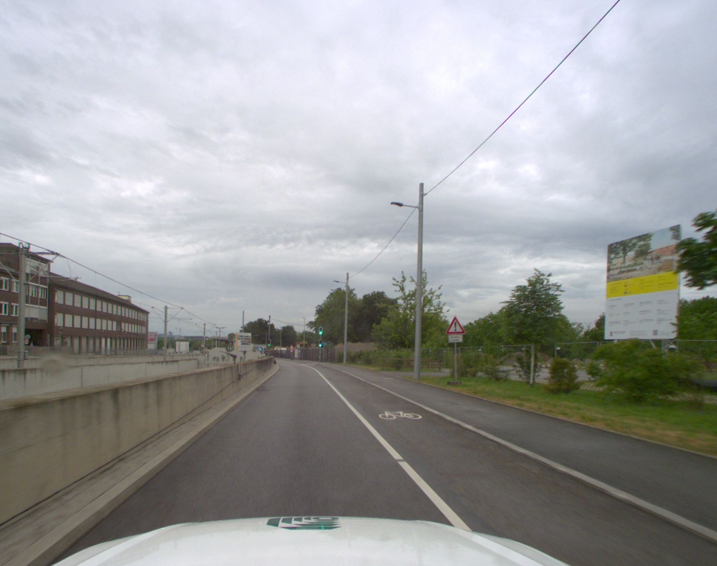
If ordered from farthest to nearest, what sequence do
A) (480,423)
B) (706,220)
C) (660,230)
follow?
(660,230), (706,220), (480,423)

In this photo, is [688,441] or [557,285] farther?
[557,285]

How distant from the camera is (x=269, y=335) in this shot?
57.8 m

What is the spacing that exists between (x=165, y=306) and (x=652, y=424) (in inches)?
2067

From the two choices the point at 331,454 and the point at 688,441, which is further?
the point at 688,441

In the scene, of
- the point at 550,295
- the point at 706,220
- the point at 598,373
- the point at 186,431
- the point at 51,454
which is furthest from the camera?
the point at 550,295

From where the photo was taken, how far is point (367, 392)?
15886mm

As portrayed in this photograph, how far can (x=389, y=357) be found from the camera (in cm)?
3494

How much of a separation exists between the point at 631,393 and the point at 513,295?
224 inches

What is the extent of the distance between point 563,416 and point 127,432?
889 centimetres

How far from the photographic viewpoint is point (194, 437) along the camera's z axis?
6.96 m

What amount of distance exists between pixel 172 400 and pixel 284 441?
225 centimetres

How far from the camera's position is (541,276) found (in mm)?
18134

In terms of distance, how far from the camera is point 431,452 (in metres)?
6.56

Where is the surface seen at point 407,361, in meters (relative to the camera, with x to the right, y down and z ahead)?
(3.72, 6.33, 35.84)

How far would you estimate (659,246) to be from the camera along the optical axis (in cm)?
2308

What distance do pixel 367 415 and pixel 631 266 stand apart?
64.4 ft

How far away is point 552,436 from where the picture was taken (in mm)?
7629

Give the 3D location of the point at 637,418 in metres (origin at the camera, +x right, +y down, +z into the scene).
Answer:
(5.89, 2.92, 10.03)

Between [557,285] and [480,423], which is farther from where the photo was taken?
[557,285]

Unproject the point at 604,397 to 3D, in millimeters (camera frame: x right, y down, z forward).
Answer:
(7070, 3396, 13635)

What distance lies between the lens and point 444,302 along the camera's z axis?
61.0m

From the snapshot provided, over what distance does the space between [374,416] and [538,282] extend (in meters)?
10.5
